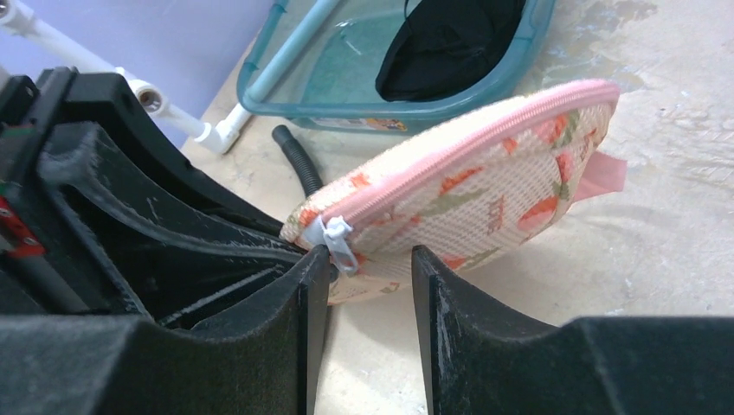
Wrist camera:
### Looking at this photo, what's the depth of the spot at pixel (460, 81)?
The spot at pixel (460, 81) sits about 36.2 cm away.

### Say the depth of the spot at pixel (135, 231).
About 11.4 cm from the camera.

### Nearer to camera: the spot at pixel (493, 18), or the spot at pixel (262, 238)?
Should be the spot at pixel (262, 238).

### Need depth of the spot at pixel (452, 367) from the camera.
Roughly 7.3 cm from the viewpoint.

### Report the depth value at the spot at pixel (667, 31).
Looks like 33.2 cm.

